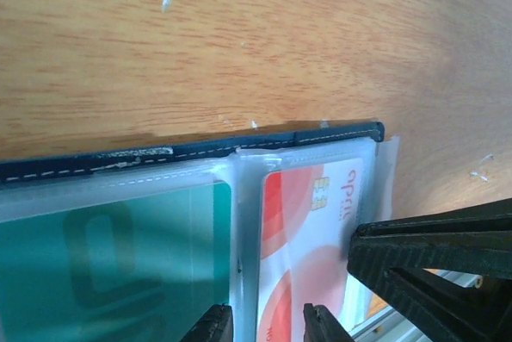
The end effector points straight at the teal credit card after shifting 1.6 inches to the left and 0.7 inches up.
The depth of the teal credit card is 3.3 inches.
